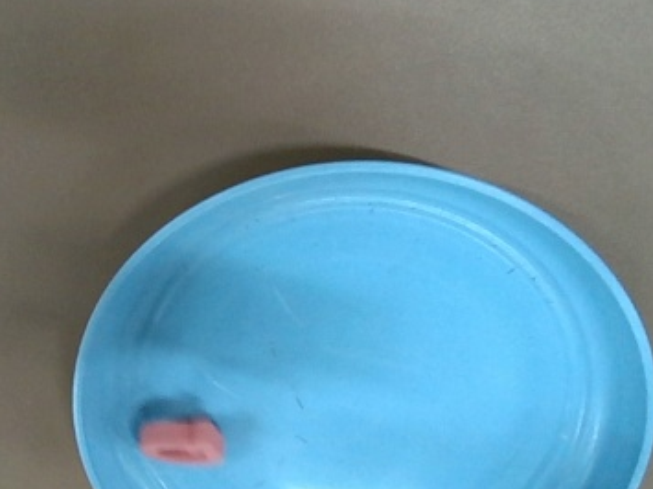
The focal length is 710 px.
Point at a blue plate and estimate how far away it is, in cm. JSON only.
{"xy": [407, 348], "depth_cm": 25.1}
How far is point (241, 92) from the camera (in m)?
0.225
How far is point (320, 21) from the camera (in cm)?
21.4
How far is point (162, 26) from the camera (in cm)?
21.9
